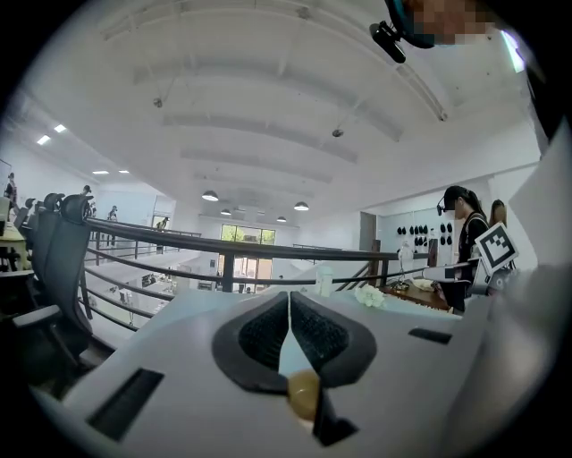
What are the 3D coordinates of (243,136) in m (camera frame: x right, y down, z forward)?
(-1.112, -2.381, 3.021)

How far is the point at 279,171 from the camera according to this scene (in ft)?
14.219

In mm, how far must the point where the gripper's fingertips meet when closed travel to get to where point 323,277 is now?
556

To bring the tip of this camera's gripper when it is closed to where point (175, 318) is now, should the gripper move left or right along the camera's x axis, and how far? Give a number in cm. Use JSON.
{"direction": "left", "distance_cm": 37.4}

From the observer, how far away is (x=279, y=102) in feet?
6.919

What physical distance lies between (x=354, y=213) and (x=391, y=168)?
1.710 metres

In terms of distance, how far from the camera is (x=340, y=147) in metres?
3.149

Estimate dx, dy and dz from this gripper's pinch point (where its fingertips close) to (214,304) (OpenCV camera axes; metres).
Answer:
(-0.308, 0.267, 0.374)

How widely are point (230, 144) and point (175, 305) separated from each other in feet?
13.479

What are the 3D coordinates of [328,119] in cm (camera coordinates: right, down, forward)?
(90.4, -235.3, 238.5)

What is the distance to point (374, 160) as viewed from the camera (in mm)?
2967

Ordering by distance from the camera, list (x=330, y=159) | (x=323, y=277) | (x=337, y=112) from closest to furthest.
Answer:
(x=323, y=277)
(x=337, y=112)
(x=330, y=159)

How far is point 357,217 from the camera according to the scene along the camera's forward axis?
3808 millimetres

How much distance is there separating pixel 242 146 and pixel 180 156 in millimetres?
2163

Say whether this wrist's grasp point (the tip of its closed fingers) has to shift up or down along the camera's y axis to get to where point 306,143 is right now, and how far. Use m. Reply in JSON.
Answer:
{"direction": "up", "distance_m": 2.212}

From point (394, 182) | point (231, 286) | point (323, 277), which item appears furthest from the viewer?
point (394, 182)

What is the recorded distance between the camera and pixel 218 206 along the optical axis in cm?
576.1

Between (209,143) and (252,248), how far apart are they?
13.249ft

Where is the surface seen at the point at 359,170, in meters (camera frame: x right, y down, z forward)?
(2.130, -1.686, 3.482)

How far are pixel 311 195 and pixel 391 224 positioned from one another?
11.093 ft

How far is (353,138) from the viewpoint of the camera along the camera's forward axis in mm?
2747

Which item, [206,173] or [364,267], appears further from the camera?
[206,173]

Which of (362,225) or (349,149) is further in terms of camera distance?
(362,225)

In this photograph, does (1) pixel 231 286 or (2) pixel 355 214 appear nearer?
(1) pixel 231 286

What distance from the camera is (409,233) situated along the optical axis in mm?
3384

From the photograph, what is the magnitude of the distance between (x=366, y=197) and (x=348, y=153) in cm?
135.1

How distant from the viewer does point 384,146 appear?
8.659ft
